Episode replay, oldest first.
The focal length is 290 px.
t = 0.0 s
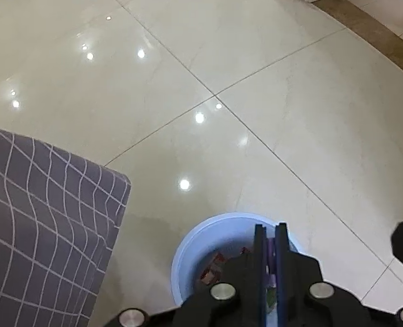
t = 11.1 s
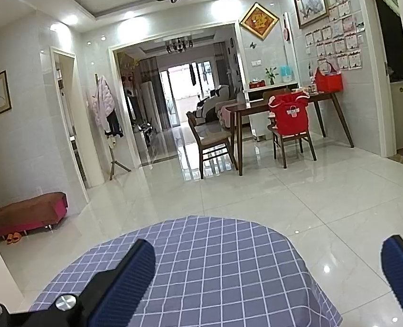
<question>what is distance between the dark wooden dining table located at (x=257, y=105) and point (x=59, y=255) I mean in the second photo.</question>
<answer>2624 millimeters</answer>
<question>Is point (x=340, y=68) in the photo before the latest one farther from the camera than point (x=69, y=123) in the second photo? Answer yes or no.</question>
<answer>no</answer>
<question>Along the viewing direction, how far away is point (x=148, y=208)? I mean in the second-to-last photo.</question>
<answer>802 millimeters</answer>
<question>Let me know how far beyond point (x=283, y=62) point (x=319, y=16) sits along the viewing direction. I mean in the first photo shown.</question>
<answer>175 millimeters</answer>
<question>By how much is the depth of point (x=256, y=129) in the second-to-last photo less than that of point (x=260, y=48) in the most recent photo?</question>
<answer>3637 millimeters</answer>
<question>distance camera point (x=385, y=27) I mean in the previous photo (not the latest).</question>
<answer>1239 millimeters</answer>
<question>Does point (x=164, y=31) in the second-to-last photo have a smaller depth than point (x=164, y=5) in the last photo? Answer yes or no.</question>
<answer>yes</answer>
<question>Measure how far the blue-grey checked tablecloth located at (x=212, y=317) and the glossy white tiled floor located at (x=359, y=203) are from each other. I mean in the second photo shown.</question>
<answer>1921 millimeters</answer>
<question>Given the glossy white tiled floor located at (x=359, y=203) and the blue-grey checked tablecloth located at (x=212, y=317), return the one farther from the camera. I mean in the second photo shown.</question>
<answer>the glossy white tiled floor</answer>
